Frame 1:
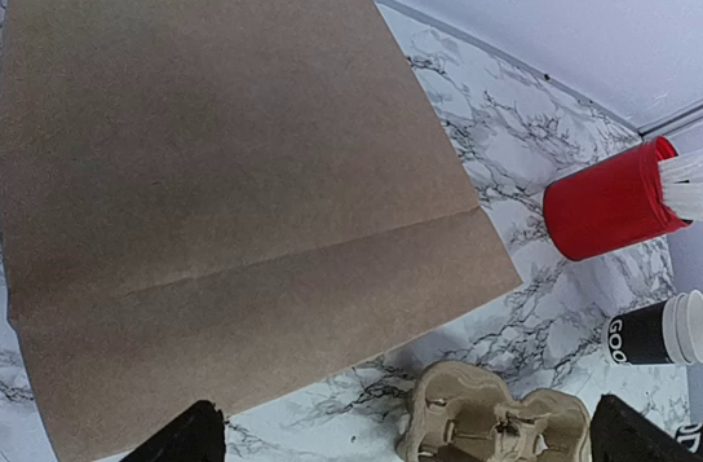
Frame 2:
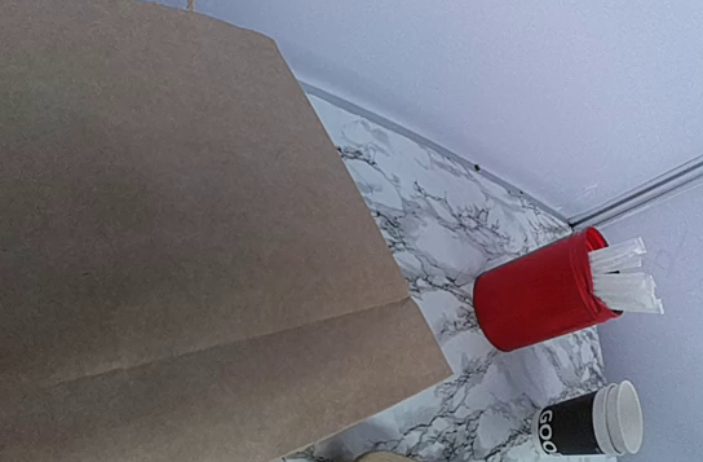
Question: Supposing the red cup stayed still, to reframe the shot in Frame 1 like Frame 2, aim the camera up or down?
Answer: Up.

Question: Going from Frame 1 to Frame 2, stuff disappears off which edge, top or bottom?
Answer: Bottom.

